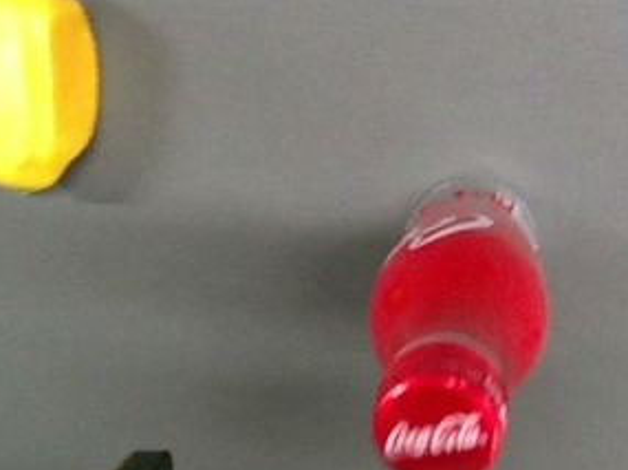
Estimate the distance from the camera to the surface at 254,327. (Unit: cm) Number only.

36.6

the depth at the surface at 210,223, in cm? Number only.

36.0

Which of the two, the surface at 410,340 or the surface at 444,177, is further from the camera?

surface at 444,177

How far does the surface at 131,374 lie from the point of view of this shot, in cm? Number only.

38.1

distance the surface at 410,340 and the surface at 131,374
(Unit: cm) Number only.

22.0

